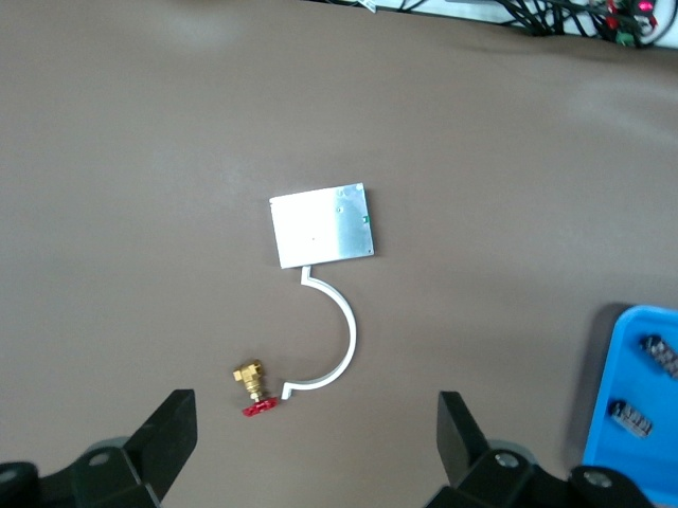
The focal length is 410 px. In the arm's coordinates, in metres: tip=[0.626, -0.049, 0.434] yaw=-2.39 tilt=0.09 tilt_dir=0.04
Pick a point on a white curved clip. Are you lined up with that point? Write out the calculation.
White curved clip: at (352, 337)
Spot straight below the gripper: (357, 292)
Gap right in the image: about -0.007 m
Gap up in the image: about -0.062 m
Image right, in the arm's axes = (cos(yaw), sin(yaw)) = (cos(-2.39), sin(-2.39)) = (-0.731, -0.683)
Image up, in the arm's axes = (-sin(yaw), cos(yaw)) = (0.683, -0.731)
Move = gap right * image right + gap up * image up = -0.007 * (-0.731, -0.683) + (-0.062) * (0.683, -0.731) = (-0.037, 0.050) m
New position = tip + move = (0.626, -0.049) + (-0.037, 0.050) = (0.589, 0.001) m
Distance to move = sqrt((-0.037)^2 + 0.050^2) = 0.062 m
Lined up (within 0.02 m)? 0.062 >= 0.02, so no
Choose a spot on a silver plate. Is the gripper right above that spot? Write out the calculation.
Silver plate: at (321, 224)
Spot straight below the gripper: (357, 292)
Gap right in the image: about -0.046 m
Gap up in the image: about 0.098 m
Image right, in the arm's axes = (cos(yaw), sin(yaw)) = (cos(-2.39), sin(-2.39)) = (-0.731, -0.683)
Image up, in the arm's axes = (-sin(yaw), cos(yaw)) = (0.683, -0.731)
Move = gap right * image right + gap up * image up = -0.046 * (-0.731, -0.683) + 0.098 * (0.683, -0.731) = (0.101, -0.040) m
New position = tip + move = (0.626, -0.049) + (0.101, -0.040) = (0.727, -0.089) m
Distance to move = sqrt(0.101^2 + (-0.040)^2) = 0.109 m
Lined up (within 0.02 m)? 0.109 >= 0.02, so no
